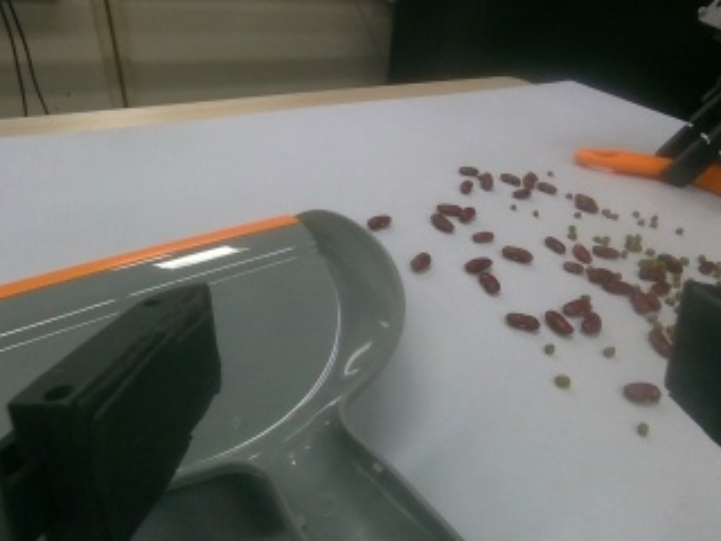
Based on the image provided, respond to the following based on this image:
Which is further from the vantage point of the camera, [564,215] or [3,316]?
[564,215]

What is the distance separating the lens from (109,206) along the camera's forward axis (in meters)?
0.28

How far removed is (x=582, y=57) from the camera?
1.09 metres

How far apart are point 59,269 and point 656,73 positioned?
108.3 centimetres

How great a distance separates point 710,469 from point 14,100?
1435 mm

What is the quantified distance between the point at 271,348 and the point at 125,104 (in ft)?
4.56

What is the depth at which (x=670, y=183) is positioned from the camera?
387mm

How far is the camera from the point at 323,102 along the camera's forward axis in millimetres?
520

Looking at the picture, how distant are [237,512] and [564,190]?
0.31 m

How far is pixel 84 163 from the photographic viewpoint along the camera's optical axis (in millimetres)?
313

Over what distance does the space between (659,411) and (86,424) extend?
0.20m

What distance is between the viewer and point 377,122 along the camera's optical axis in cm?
43.2

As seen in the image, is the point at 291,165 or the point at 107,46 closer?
the point at 291,165

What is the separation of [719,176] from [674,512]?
0.33 m

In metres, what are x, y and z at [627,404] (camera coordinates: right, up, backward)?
(0.109, -0.055, -0.191)

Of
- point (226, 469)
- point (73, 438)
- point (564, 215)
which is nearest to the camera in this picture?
point (73, 438)

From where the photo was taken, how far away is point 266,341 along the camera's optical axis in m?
0.20

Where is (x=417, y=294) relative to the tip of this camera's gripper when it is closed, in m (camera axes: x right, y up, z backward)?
(0.010, -0.005, -0.126)

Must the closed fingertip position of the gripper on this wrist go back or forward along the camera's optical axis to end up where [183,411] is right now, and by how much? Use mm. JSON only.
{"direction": "back", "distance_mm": 32}

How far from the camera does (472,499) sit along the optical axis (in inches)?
6.03

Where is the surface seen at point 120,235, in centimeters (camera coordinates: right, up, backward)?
(-12.0, 1.8, -25.3)

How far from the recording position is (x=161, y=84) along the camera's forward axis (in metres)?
1.38

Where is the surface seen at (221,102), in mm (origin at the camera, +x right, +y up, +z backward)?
(-134, 164, -485)

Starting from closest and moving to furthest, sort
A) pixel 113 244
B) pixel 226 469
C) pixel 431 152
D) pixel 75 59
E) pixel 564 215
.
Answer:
pixel 226 469, pixel 113 244, pixel 564 215, pixel 431 152, pixel 75 59

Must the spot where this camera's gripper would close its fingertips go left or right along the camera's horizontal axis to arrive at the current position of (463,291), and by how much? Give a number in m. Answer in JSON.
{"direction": "right", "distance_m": 0.034}

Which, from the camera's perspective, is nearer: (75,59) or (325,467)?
(325,467)

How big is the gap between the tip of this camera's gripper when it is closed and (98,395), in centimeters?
7.2
